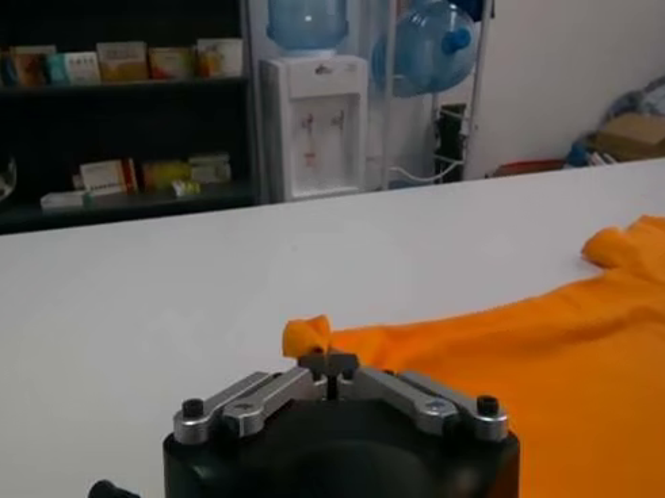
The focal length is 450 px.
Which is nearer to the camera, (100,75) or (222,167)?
(100,75)

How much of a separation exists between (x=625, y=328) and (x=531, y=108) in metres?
2.05

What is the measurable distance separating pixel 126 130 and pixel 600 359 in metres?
1.63

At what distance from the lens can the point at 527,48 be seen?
1.97m

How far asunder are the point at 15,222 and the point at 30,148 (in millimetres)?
306

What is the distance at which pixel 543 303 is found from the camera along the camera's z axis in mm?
335

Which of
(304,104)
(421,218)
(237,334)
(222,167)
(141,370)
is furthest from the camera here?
(222,167)

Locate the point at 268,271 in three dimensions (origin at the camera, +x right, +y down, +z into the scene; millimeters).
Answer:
(-56, 19, 385)

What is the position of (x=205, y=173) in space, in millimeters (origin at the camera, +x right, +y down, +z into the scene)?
(-467, -274, 1606)

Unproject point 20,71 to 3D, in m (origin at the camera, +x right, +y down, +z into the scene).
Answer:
(-0.987, -0.564, 1.345)

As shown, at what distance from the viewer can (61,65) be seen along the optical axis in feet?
4.46

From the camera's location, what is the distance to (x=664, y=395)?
0.26 meters

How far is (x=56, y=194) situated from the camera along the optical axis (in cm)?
143.2

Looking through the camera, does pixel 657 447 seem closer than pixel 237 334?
Yes

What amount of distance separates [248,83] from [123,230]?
1.04 m

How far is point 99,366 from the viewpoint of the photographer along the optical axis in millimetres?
276

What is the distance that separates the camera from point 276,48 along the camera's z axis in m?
1.48

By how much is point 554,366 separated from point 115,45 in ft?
5.08

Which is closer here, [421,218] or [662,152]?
[421,218]

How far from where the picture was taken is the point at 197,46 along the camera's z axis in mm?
1443

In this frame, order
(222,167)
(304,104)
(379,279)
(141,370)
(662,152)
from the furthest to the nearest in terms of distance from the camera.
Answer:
(662,152), (222,167), (304,104), (379,279), (141,370)

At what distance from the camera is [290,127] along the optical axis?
4.595 feet

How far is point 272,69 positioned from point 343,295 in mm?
1187
